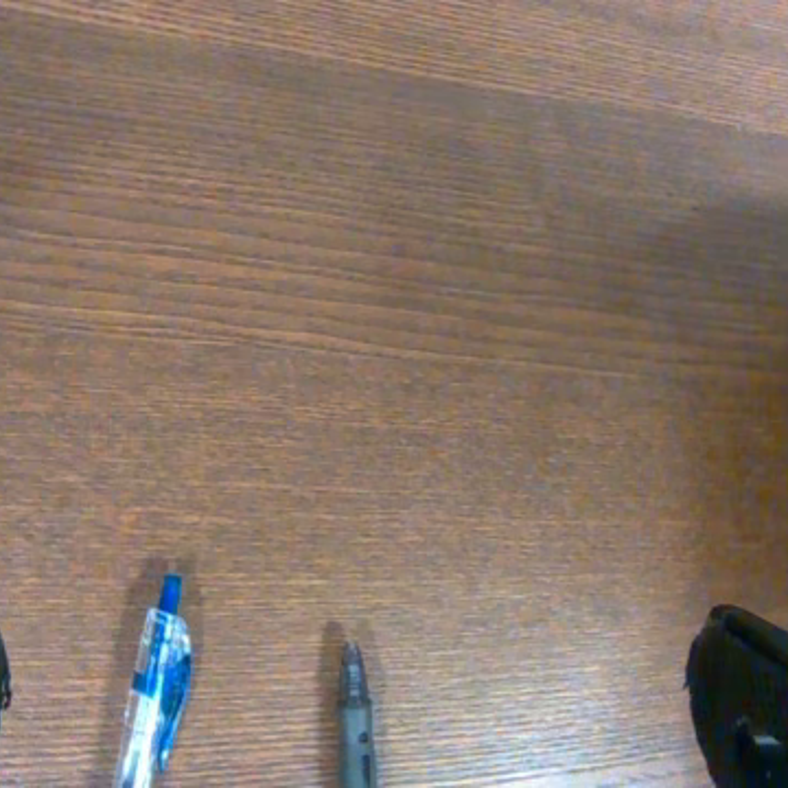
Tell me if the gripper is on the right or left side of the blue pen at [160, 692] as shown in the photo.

right

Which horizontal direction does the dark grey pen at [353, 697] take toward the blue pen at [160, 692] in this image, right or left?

left

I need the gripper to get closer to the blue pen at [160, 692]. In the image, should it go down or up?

down

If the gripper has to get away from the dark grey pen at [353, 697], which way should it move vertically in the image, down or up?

up

